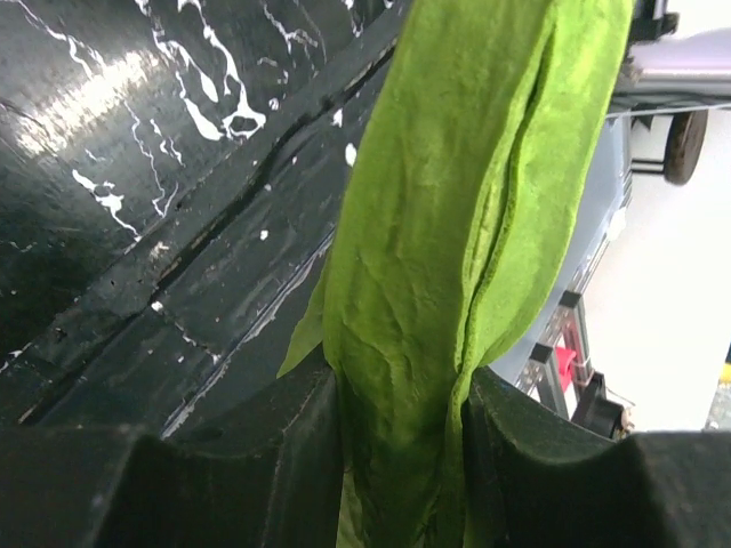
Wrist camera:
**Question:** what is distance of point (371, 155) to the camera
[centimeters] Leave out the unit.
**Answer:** 10.0

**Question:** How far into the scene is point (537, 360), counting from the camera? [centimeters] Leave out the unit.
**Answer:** 72.7

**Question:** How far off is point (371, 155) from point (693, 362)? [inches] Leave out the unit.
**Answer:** 98.0

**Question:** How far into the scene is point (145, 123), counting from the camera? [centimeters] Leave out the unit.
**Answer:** 25.2

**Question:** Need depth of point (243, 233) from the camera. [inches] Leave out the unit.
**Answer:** 12.2

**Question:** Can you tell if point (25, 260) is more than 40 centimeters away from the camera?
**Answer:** No.

